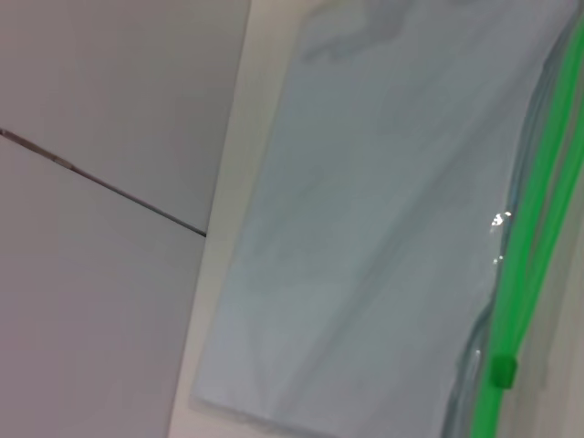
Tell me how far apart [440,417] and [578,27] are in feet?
0.71

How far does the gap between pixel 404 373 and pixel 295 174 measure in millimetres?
177

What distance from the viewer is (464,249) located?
294mm

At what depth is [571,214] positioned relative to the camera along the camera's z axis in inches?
10.36

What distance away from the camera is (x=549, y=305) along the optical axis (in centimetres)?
25.4

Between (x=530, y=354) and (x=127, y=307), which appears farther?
(x=127, y=307)

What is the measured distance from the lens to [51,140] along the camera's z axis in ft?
1.20

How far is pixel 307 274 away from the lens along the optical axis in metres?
0.37

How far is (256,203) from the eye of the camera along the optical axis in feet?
1.42

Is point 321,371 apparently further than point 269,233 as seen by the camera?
No

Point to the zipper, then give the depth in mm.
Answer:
(538, 182), 280 mm

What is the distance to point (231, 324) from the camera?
0.40 m

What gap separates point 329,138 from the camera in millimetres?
403

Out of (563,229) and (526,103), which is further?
(526,103)

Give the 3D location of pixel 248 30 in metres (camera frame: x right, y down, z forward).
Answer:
(-0.036, -0.186, 0.543)

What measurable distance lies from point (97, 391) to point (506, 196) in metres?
0.28

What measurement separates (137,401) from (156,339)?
0.04m

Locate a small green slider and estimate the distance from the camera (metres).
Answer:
[503,370], 0.257 metres

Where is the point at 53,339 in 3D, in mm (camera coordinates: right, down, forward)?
(-145, 74, 349)
